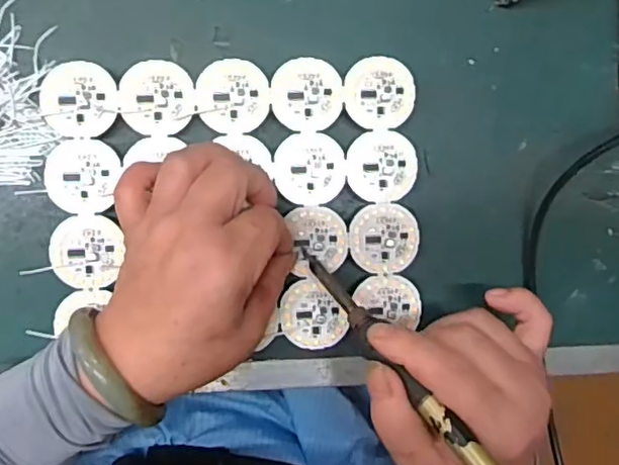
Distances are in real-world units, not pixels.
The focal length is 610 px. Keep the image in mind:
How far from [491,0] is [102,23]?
247 millimetres

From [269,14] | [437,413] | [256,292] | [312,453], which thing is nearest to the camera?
[437,413]

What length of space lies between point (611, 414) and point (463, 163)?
1.099m

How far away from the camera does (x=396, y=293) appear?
383 mm

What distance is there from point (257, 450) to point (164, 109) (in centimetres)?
26.4

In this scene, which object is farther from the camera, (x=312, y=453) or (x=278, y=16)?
(x=312, y=453)

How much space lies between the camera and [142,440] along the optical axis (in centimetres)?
44.3

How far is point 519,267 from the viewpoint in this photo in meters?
0.406

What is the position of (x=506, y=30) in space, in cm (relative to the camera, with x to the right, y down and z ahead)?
(12.9, -13.2, 39.8)

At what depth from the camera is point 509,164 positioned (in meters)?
0.407

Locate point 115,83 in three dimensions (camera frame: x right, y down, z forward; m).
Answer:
(-0.115, -0.088, 0.359)

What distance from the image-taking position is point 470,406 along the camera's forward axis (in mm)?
290

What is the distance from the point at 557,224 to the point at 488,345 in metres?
0.143

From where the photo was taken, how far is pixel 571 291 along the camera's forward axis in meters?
0.413

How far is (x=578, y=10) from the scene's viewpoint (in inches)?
15.74

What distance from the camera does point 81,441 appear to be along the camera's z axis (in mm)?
311

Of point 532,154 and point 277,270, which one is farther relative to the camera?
point 532,154

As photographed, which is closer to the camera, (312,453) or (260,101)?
(260,101)

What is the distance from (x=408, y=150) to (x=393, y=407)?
6.25 inches

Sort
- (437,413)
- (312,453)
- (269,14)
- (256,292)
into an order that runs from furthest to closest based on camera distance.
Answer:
(312,453), (269,14), (256,292), (437,413)

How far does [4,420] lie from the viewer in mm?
307

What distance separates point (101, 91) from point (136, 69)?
2.4 cm

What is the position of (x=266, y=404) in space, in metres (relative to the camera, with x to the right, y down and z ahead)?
(-0.033, 0.133, 0.467)
